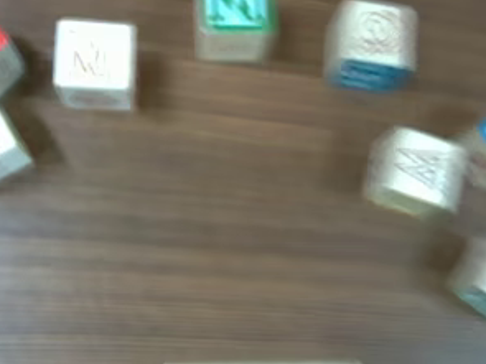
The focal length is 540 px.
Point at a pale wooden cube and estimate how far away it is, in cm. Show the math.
Position in the image: (94, 53)
Endpoints: (92, 109), (97, 22)
Size in the image = sqrt((97 - 92)**2 + (109 - 22)**2) = 87 px
Physical size ~ 3.8 cm
Depth = focal length * physical size / size in the image = 540 * 3.8 / 87 = 23.6 cm
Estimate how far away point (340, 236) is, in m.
0.26
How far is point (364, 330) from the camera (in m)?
0.26
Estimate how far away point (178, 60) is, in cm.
26.2
